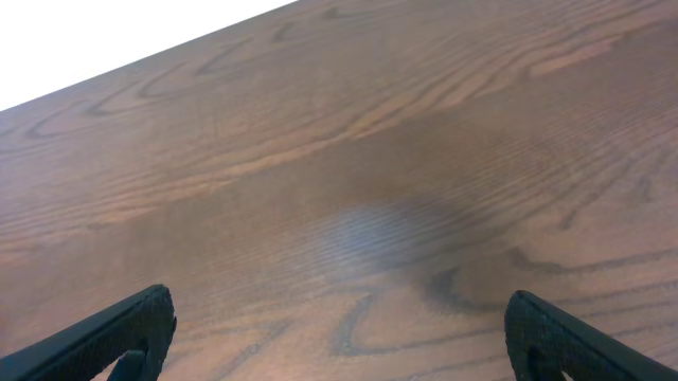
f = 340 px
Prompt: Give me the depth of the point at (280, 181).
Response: It's 39.9 cm away.

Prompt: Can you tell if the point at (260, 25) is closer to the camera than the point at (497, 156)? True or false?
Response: False.

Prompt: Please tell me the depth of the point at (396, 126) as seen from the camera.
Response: Its depth is about 40.4 cm.

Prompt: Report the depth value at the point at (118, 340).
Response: 7.3 cm from the camera.

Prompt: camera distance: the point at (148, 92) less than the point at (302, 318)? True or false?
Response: False.

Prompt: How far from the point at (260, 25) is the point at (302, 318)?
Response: Best guess: 49.2 cm.

